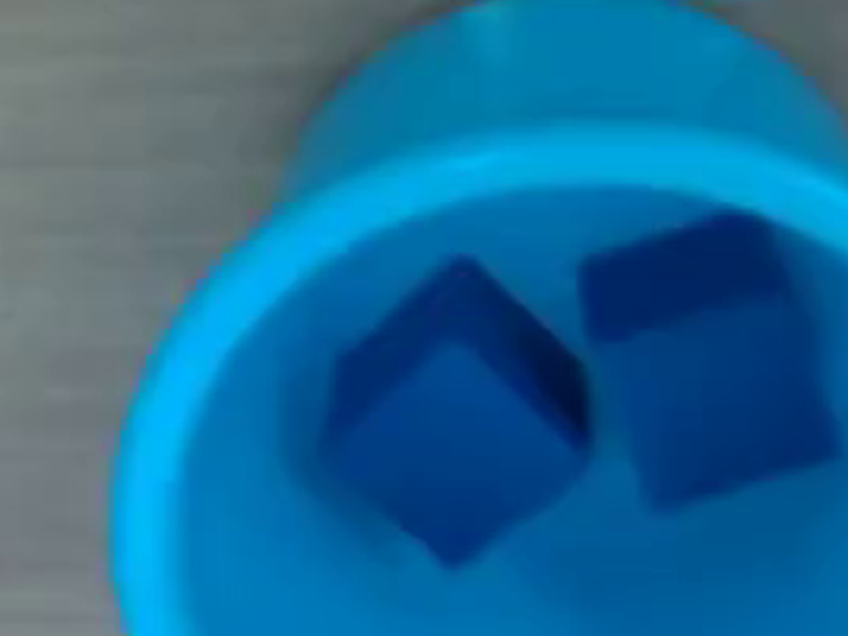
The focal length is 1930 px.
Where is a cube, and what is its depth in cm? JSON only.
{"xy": [457, 409], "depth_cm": 25.2}
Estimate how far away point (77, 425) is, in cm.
28.6
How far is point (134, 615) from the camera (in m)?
0.211
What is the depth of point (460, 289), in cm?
25.8
